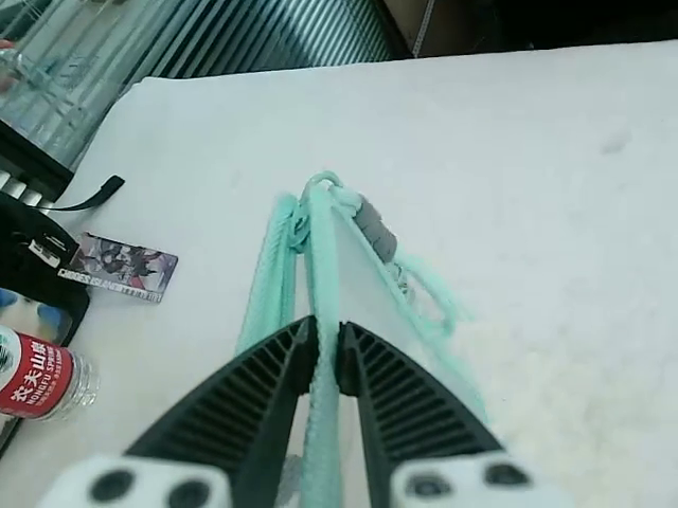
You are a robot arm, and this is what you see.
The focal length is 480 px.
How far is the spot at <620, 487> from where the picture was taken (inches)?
Approximately 10.4 in.
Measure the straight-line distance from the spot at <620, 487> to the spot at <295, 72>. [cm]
Approximately 52.7 cm.
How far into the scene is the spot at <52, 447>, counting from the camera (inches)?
Approximately 17.2 in.
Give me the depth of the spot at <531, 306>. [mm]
Approximately 334 mm.
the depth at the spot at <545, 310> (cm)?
Approximately 32.9 cm.
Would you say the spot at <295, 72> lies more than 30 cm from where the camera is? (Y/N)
Y.
